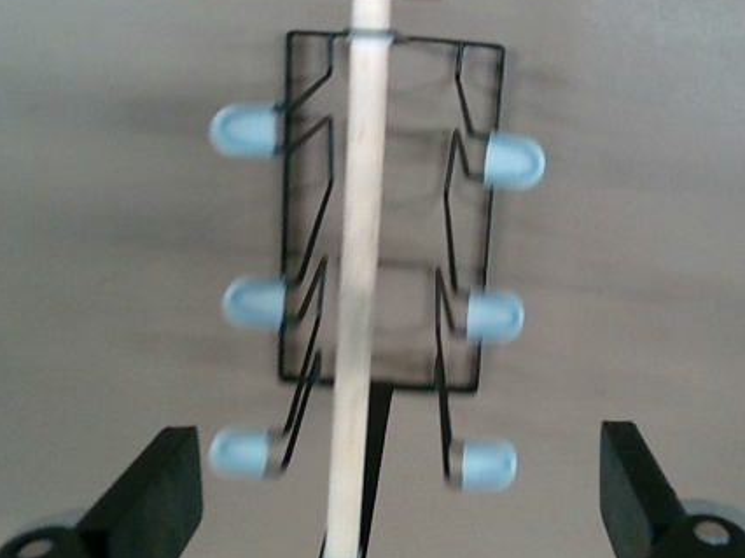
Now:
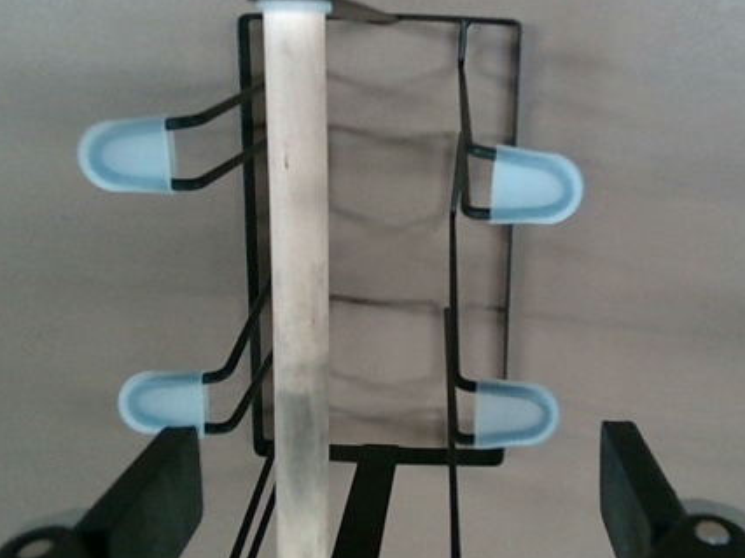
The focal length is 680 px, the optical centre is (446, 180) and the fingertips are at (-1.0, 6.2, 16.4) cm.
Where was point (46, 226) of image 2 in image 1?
[118, 192]
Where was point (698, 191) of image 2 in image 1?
[636, 183]
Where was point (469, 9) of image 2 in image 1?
[465, 35]
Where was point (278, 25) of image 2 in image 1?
[362, 48]
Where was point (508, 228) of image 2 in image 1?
[488, 206]
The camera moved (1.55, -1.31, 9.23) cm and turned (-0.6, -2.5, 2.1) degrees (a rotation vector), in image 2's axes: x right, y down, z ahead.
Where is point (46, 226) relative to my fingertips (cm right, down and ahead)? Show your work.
In image 1: (118, 192)
Lens distortion: small
Without the rotation = (118, 192) rotated by (0.6, 2.5, -2.1) degrees = (154, 196)
Parallax in x = 154 - 46 = 108 px
Pixels from centre = 154 - 446 = -292 px
Depth = (focal length * move right - pixels from centre * move ahead) / parallax = (680 * 1.55 - (-292) * 9.23) / 108 = (1054 - (-2695.16)) / 108 = 3749.16 / 108 = 34.7 cm
Right of the camera ~ -20.6 cm
Down from the camera ~ 2.4 cm
From the fingertips = (right, down, depth) - fingertips = (-20.6, 2.4, 34.7) - (-1.0, 6.2, 16.4) = (-19.6, -3.8, 18.3) cm
Between the fingers? no
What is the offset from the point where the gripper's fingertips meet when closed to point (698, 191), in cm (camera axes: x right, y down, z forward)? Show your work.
In image 1: (636, 183)
Lens distortion: small
Without the rotation = (636, 183) rotated by (0.6, 2.5, -2.1) degrees = (668, 168)
Parallax in x = 668 - 698 = -30 px
Pixels from centre = 668 - 446 = 222 px
Depth = (focal length * move right - pixels from centre * move ahead) / parallax = (680 * 1.55 - 222 * 9.23) / (-30) = (1054 - 2049.06) / (-30) = -995.06 / (-30) = 33.2 cm
Right of the camera = (x - centre x) * depth / focal length = (698 - 446) * 33.2 / 680 = 12.3 cm
Down from the camera = (y - centre y) * depth / focal length = (191 - 180) * 33.2 / 680 = 0.5 cm
From the fingertips = (right, down, depth) - fingertips = (12.3, 0.5, 33.2) - (-1.0, 6.2, 16.4) = (13.3, -5.7, 16.8) cm
Between the fingers? no
